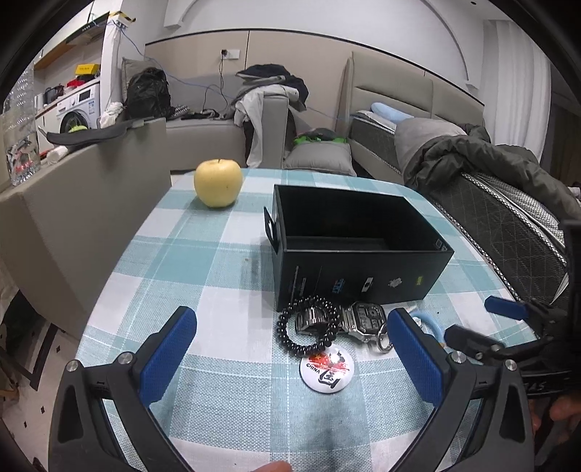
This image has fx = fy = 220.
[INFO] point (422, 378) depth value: 66 millimeters
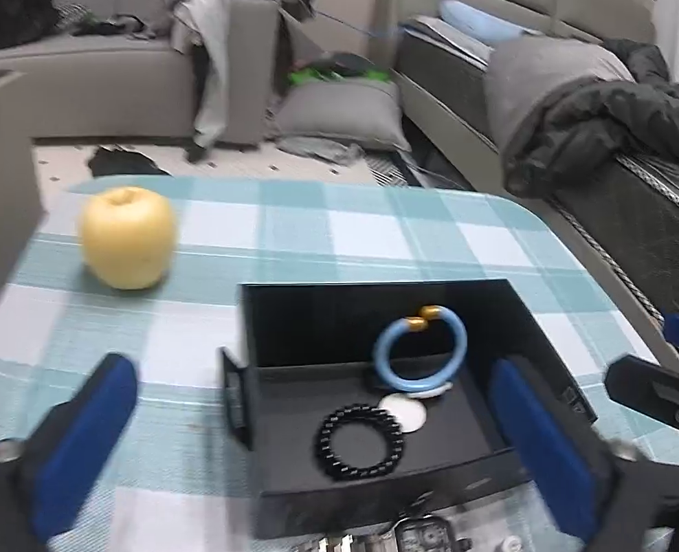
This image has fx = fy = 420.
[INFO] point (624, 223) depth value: 648 millimeters
